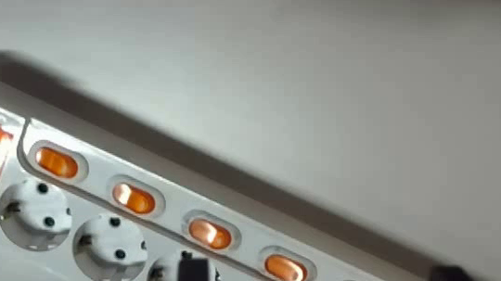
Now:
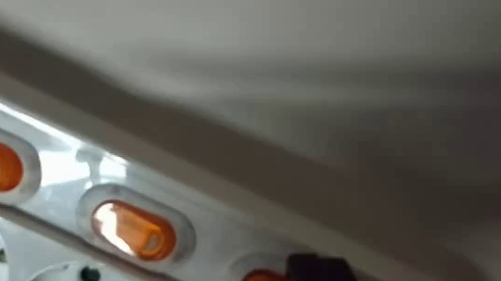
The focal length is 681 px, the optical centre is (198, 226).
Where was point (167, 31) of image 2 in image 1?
[301, 157]
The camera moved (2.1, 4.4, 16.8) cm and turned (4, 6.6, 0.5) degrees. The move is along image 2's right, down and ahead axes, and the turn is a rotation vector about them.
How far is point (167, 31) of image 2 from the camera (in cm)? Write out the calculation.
Match in image 1: (301, 157)
Lens distortion: small
Without the rotation = (301, 157) rotated by (-4, -6.6, -0.5) degrees = (221, 205)
Shift in y = 205 − 31 = 174 px
Pixels from centre = 205 − 226 = -21 px
Depth = (focal length × move down − pixels from centre × move ahead) / shift = (681 × 4.4 − (-21) × 16.8) / 174 = (2996.4 − (-352.8)) / 174 = 3349.2 / 174 = 19.2 cm
